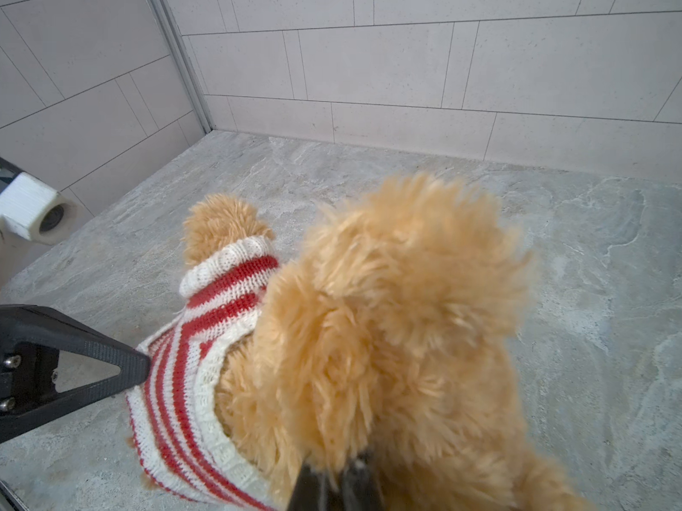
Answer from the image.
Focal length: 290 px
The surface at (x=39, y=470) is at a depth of 27.4 centimeters.
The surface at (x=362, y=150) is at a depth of 64.8 centimeters.
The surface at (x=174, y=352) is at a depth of 14.1 centimeters.
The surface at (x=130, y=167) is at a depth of 68.9 centimeters.
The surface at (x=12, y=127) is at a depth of 50.7 centimeters.
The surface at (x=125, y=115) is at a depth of 66.3 centimeters.
